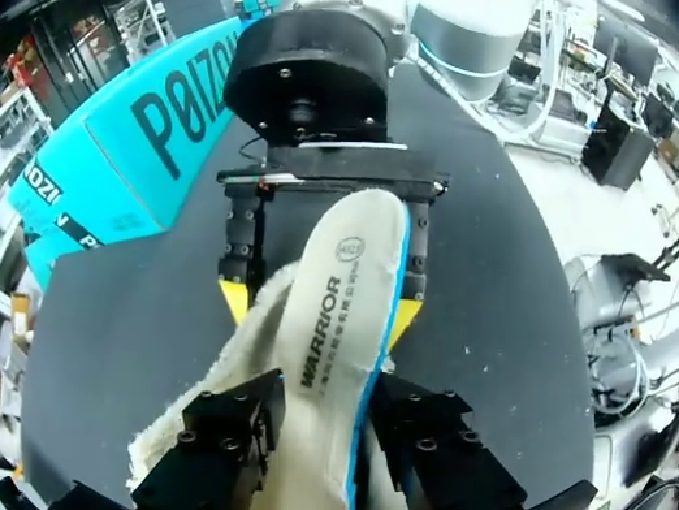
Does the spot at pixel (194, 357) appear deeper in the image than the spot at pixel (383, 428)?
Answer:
Yes.
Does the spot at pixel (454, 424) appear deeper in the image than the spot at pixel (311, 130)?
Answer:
No.
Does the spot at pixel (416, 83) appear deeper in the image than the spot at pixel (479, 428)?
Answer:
Yes.
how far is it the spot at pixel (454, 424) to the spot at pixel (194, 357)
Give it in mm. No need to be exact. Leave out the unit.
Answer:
174
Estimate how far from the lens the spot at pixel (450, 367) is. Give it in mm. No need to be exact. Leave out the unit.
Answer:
154
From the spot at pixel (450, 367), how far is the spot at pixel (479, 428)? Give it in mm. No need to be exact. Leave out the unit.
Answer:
46
